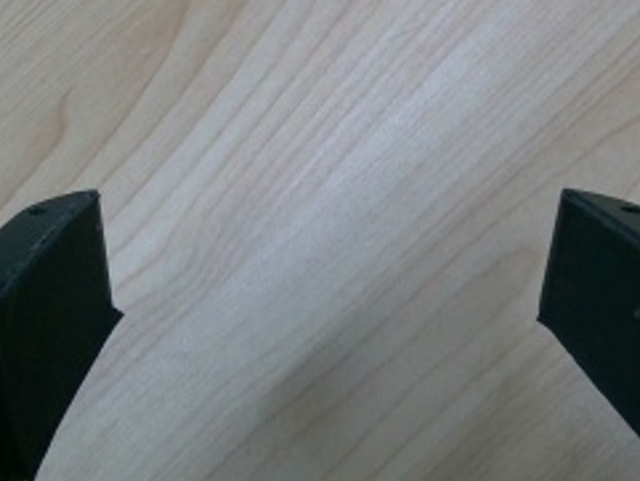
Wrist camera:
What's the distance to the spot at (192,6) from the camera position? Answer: 6.9 in
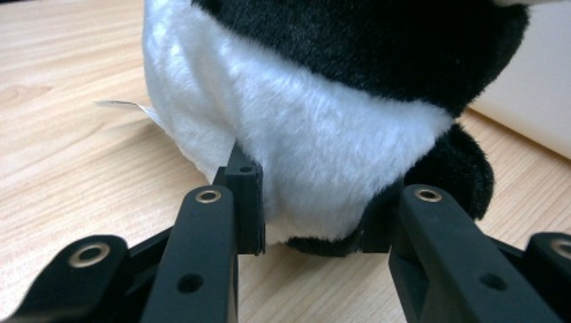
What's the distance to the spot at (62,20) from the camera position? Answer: 11.3 in
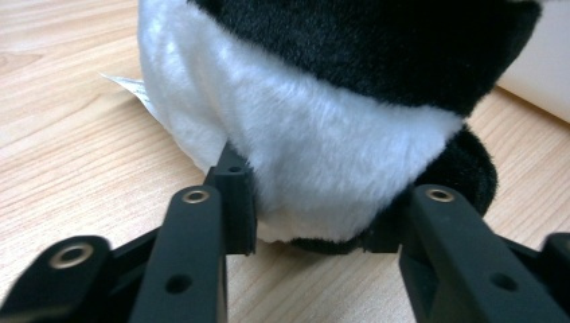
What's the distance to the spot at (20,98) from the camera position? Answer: 6.8 in
